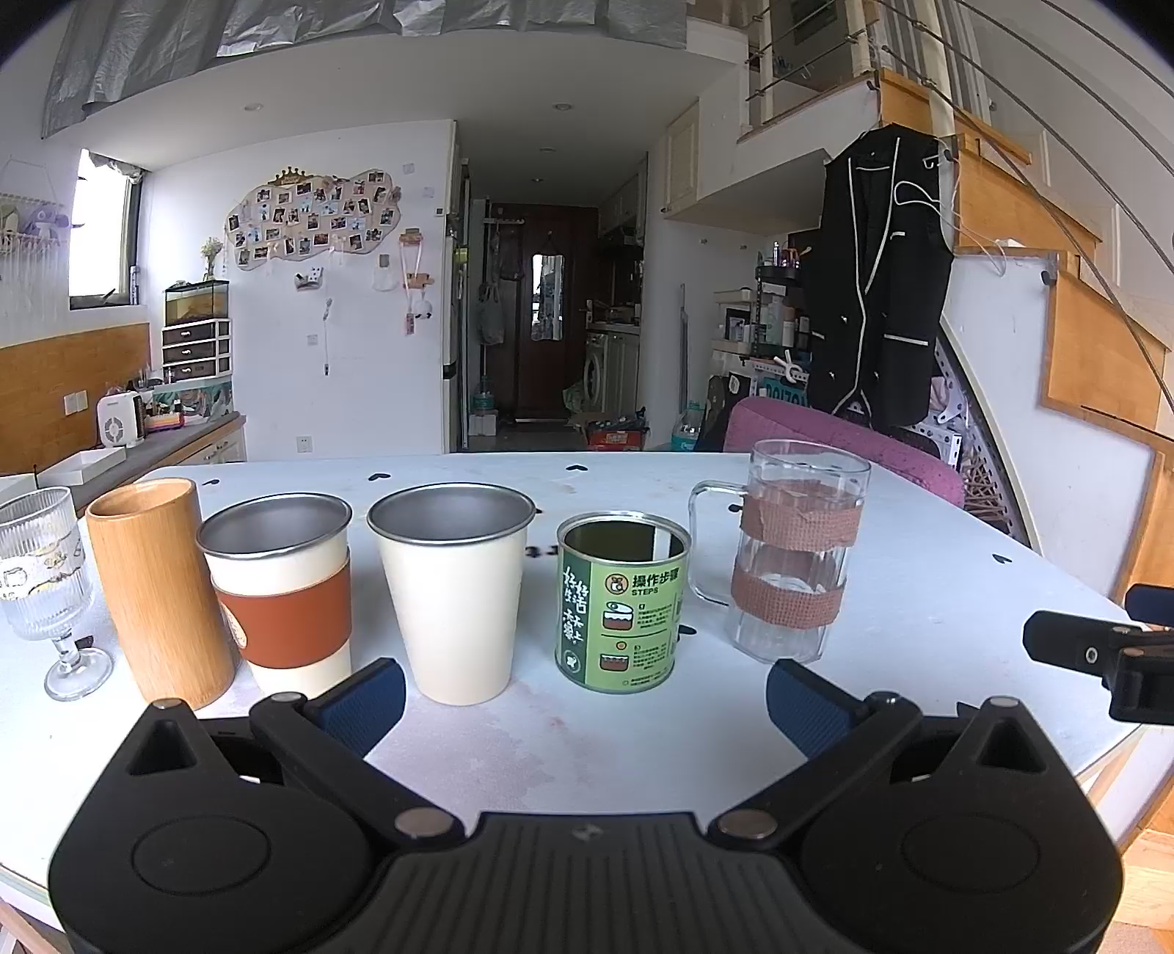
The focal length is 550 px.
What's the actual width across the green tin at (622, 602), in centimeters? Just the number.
6.4
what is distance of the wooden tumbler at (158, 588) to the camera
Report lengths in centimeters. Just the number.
20.3
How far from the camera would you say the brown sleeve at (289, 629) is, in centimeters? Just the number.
21.8
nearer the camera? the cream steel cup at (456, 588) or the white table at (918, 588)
cream steel cup
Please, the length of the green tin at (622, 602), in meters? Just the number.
0.103
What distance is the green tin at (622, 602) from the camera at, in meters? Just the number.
0.263
